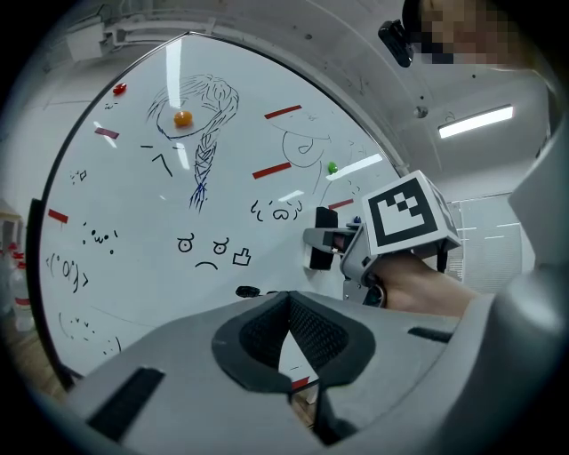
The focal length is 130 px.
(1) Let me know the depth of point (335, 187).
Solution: Close to 30.1 cm.
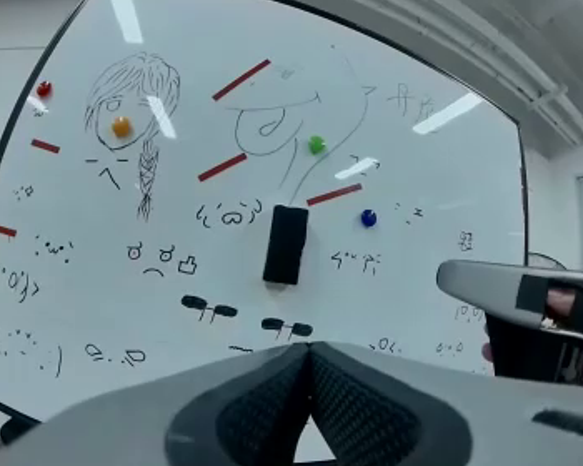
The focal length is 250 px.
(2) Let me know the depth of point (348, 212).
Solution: Close to 41.2 cm.
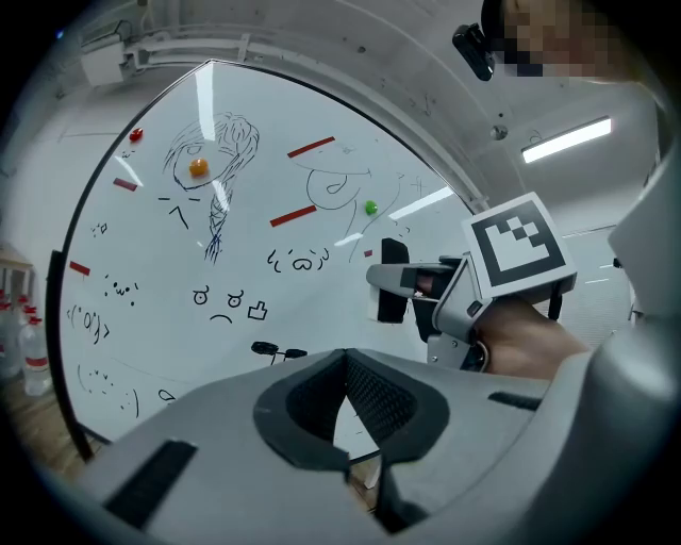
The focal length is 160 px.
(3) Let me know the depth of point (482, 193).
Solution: Close to 171.6 cm.
